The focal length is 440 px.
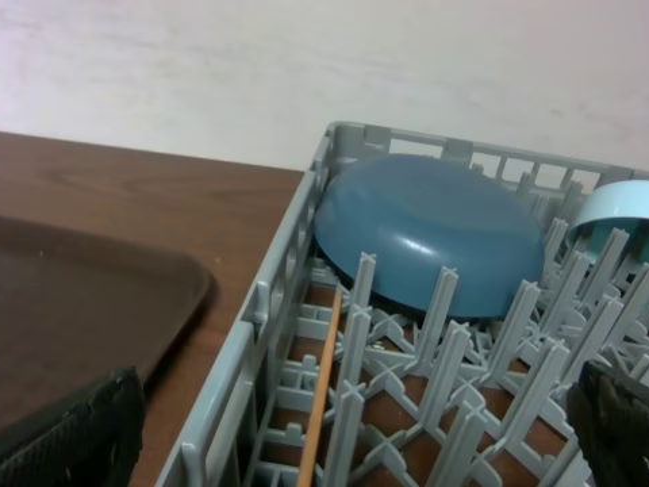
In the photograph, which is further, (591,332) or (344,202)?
(344,202)

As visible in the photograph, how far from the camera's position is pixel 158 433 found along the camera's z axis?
0.848ft

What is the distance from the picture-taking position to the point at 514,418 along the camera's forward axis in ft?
0.837

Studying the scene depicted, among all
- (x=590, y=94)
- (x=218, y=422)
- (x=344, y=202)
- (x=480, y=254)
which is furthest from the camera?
(x=590, y=94)

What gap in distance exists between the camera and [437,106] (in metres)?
0.554

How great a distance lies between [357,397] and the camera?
0.188 metres

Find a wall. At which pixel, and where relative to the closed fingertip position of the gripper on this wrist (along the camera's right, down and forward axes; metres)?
(326, 54), offset (-0.002, -0.264, 0.438)

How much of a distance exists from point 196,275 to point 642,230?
1.371ft

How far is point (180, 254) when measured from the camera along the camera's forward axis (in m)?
0.395

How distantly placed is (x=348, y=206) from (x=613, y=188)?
25.5 cm

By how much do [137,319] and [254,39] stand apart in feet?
1.192

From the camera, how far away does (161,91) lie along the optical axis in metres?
0.569

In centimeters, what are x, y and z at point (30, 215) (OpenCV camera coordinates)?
(-28.7, -2.7, 44.4)

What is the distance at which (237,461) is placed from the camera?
0.212 m

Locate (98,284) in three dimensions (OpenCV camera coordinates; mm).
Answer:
(-183, 33, 365)

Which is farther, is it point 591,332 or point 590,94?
point 590,94

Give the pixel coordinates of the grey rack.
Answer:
(276, 292)

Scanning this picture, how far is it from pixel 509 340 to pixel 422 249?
8.5 centimetres

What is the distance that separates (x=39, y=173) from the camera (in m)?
0.521
